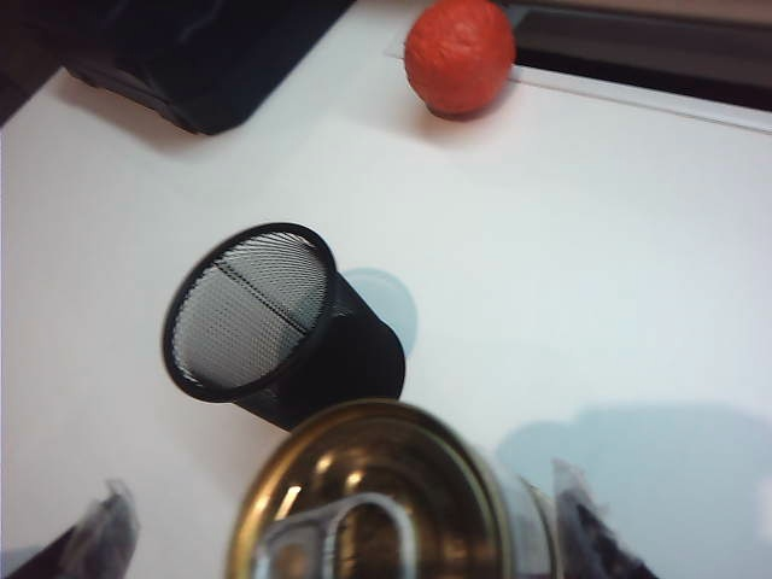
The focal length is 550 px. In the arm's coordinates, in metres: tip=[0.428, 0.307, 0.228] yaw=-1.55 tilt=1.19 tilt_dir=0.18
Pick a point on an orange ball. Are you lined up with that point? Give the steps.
Orange ball: pixel (460, 45)
Where the gripper would land if lowered vertically: (348, 505)
Offset right in the picture ≈ 0.006 m
Offset up in the picture ≈ 0.299 m
Picture right, in the arm's axes = (cos(yaw), sin(yaw)) = (cos(-1.55), sin(-1.55)) = (0.021, -1.000)
Picture up, in the arm's axes = (-sin(yaw), cos(yaw)) = (1.000, 0.021)
Move = offset right × picture right + offset up × picture up = 0.006 × (0.021, -1.000) + 0.299 × (1.000, 0.021) = (0.299, 0.000) m
Goal = tip + move = (0.428, 0.307) + (0.299, 0.000) = (0.727, 0.307) m
Distance to move = √(0.299² + 0.000²) = 0.299 m
Lined up (within 0.02 m)? 0.299 ≥ 0.02, so no
